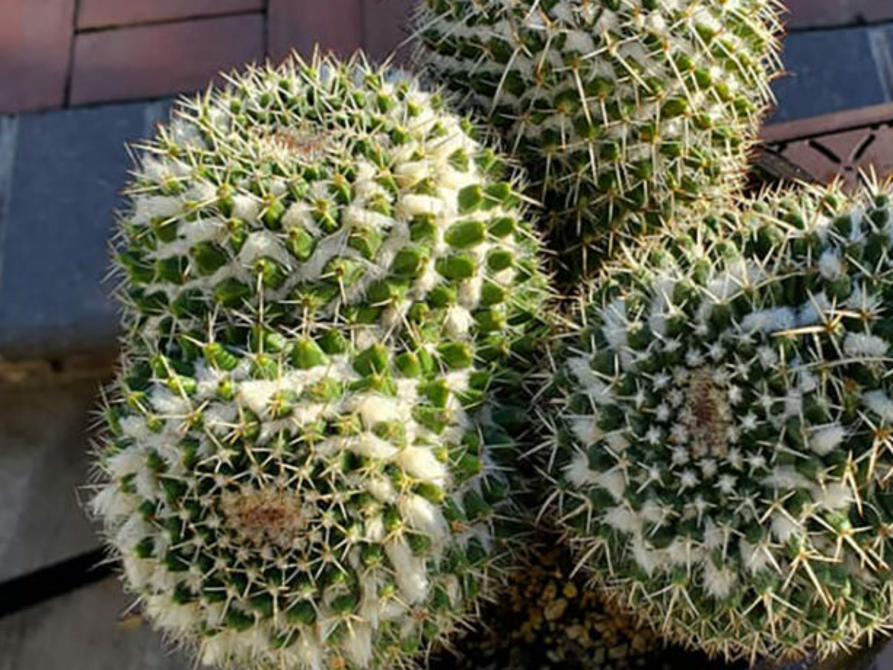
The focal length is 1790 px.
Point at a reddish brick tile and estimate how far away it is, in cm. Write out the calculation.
Position in the image: (162, 57)
Opposite edges: (72, 76), (261, 37)
Apparent size = √((261 − 72)² + (76 − 37)²) = 193 px
Actual size ≈ 18.1 cm
Depth = focal length × actual size / apparent size = 1790 × 18.1 / 193 = 167.9 cm
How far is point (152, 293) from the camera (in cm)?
103.4
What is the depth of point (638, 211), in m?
1.164
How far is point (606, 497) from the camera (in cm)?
101.1
